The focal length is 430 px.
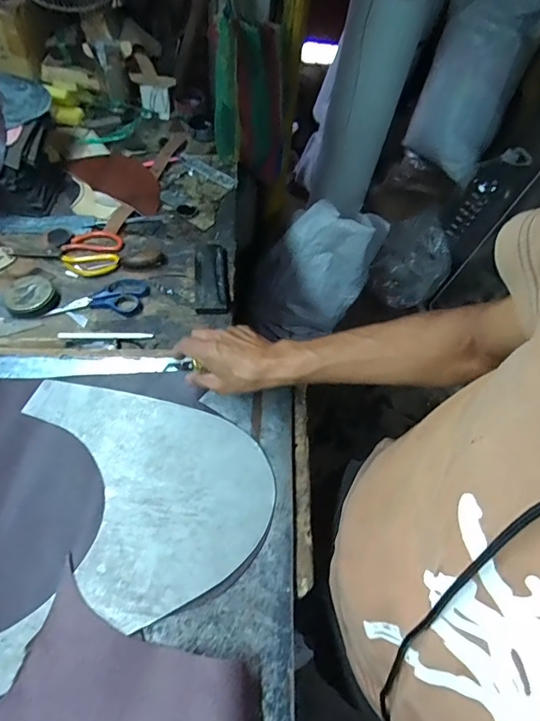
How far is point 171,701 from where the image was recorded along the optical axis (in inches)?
16.14

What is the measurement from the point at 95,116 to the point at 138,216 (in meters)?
0.389

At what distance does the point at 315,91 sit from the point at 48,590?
2546 mm

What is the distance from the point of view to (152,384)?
60.1cm

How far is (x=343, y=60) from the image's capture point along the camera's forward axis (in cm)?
152.0

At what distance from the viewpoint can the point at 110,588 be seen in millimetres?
470

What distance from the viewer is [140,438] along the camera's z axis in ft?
1.841

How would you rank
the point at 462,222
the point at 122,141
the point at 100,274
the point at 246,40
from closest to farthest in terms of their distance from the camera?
the point at 100,274 < the point at 246,40 < the point at 122,141 < the point at 462,222

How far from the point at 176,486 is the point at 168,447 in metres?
0.050

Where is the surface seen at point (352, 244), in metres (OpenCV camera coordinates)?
(0.227, -0.320, 1.195)

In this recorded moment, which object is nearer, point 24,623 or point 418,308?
point 24,623

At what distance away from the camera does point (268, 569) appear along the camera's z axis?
0.489 meters

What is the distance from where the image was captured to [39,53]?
0.974 m

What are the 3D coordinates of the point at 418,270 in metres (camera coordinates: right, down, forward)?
(0.566, -0.341, 1.649)

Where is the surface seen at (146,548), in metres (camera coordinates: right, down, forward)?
(-0.140, 0.213, 0.493)

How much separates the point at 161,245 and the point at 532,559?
729 mm

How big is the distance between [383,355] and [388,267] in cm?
129.2

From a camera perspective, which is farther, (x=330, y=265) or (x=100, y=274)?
(x=330, y=265)

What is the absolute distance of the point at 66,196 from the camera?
33.28 inches

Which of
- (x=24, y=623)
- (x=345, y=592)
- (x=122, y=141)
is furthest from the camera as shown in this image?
(x=122, y=141)

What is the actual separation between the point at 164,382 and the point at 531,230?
46.7cm

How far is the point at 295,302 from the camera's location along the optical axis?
1352 mm

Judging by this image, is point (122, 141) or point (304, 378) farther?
point (122, 141)
